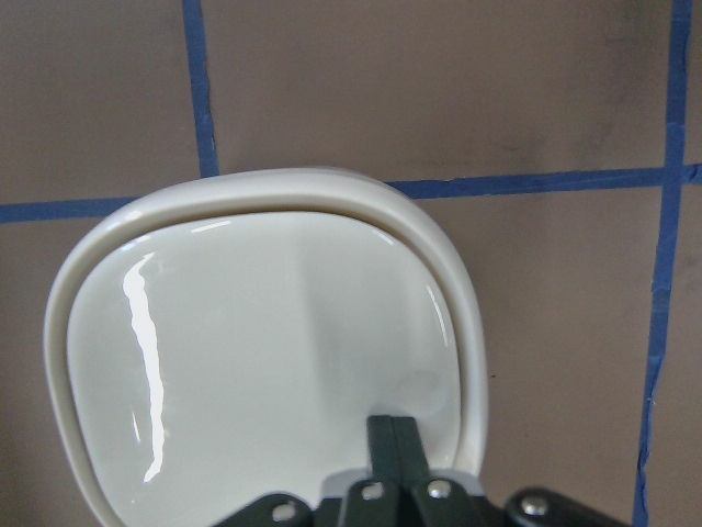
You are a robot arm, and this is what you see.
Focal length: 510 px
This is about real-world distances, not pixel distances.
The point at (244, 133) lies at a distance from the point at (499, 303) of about 165mm.
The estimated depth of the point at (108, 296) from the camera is 159mm.
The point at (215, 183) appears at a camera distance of 159mm.
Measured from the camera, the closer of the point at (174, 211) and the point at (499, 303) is the point at (174, 211).
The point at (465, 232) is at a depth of 273mm.
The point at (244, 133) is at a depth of 262mm.
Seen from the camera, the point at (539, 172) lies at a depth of 265mm.
